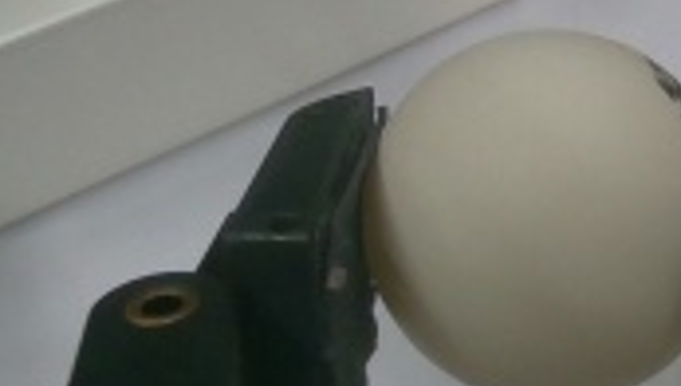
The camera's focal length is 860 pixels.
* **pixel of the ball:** (549, 218)
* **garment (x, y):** No garment in this image
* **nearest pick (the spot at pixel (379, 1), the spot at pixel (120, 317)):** spot at pixel (120, 317)
